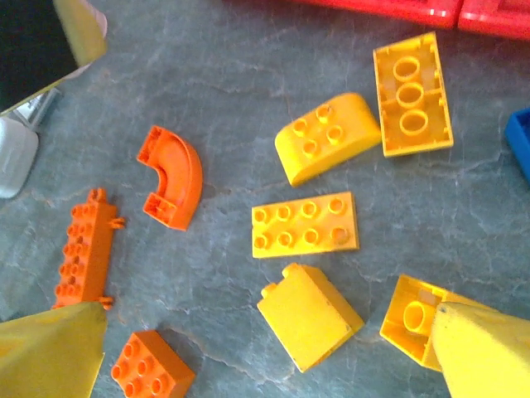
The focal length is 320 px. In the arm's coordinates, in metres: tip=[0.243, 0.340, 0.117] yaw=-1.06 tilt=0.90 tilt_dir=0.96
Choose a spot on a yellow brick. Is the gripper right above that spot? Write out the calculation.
Yellow brick: pixel (311, 319)
Spot straight below the gripper: (336, 313)
Error right in the image ~ -0.012 m
Error up in the image ~ -0.003 m
Image right, in the arm's axes = (cos(yaw), sin(yaw)) = (cos(-1.06), sin(-1.06)) = (0.489, -0.872)
Image up, in the arm's axes = (-sin(yaw), cos(yaw)) = (0.872, 0.489)
Move = error right * image right + error up * image up = -0.012 * (0.489, -0.872) + (-0.003) * (0.872, 0.489) = (-0.008, 0.009) m
Goal = tip + move = (0.243, 0.340) + (-0.008, 0.009) = (0.235, 0.349) m
Distance to move = sqrt((-0.008)**2 + 0.009**2) = 0.012 m
Lined up (within 0.02 m)? 0.012 < 0.02, so yes
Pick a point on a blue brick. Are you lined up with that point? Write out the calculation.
Blue brick: pixel (517, 128)
Spot straight below the gripper: (336, 313)
Error right in the image ~ 0.085 m
Error up in the image ~ 0.075 m
Image right, in the arm's axes = (cos(yaw), sin(yaw)) = (cos(-1.06), sin(-1.06)) = (0.489, -0.872)
Image up, in the arm's axes = (-sin(yaw), cos(yaw)) = (0.872, 0.489)
Move = error right * image right + error up * image up = 0.085 * (0.489, -0.872) + 0.075 * (0.872, 0.489) = (0.107, -0.037) m
Goal = tip + move = (0.243, 0.340) + (0.107, -0.037) = (0.350, 0.303) m
Distance to move = sqrt(0.107**2 + (-0.037)**2) = 0.113 m
Lined up (within 0.02 m)? 0.113 >= 0.02, so no
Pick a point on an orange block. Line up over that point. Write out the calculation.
Orange block: pixel (147, 369)
Spot straight below the gripper: (336, 313)
Error right in the image ~ -0.123 m
Error up in the image ~ -0.034 m
Image right, in the arm's axes = (cos(yaw), sin(yaw)) = (cos(-1.06), sin(-1.06)) = (0.489, -0.872)
Image up, in the arm's axes = (-sin(yaw), cos(yaw)) = (0.872, 0.489)
Move = error right * image right + error up * image up = -0.123 * (0.489, -0.872) + (-0.034) * (0.872, 0.489) = (-0.090, 0.091) m
Goal = tip + move = (0.243, 0.340) + (-0.090, 0.091) = (0.153, 0.431) m
Distance to move = sqrt((-0.090)**2 + 0.091**2) = 0.128 m
Lined up before the move (within 0.02 m)? 0.128 >= 0.02, so no
